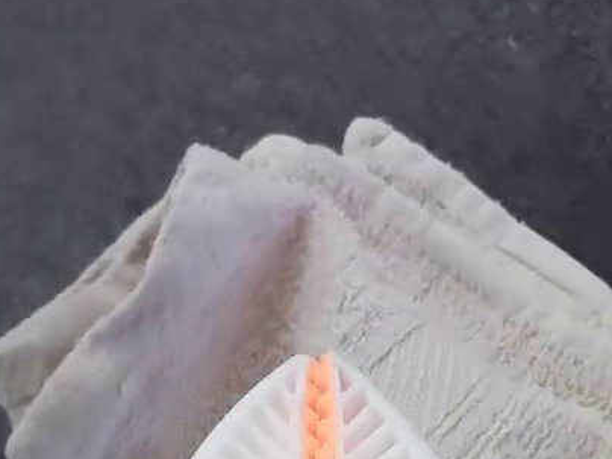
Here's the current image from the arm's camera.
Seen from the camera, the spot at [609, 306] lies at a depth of 18.0 cm.
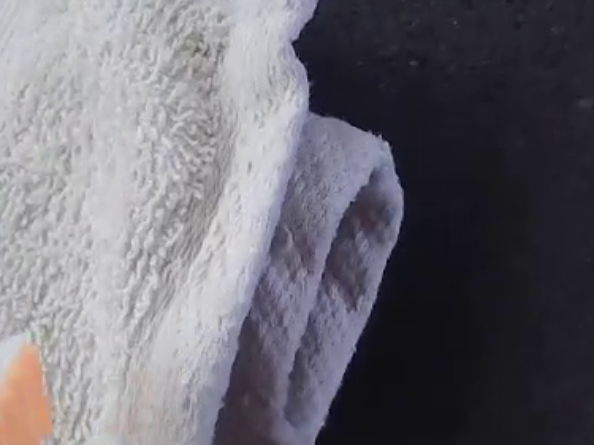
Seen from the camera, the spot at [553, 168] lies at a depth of 13.7 cm.
